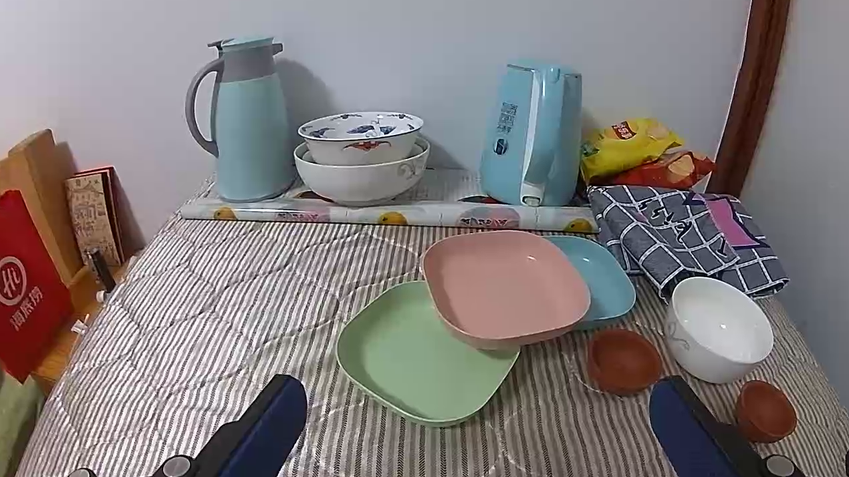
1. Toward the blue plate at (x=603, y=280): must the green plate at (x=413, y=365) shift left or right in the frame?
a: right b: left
a
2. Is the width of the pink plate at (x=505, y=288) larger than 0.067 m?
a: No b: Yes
b
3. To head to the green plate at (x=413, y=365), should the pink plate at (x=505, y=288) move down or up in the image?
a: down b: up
a
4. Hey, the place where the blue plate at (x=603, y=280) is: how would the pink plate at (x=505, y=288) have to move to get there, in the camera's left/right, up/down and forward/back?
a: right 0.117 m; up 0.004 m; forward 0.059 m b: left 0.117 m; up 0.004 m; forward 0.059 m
a
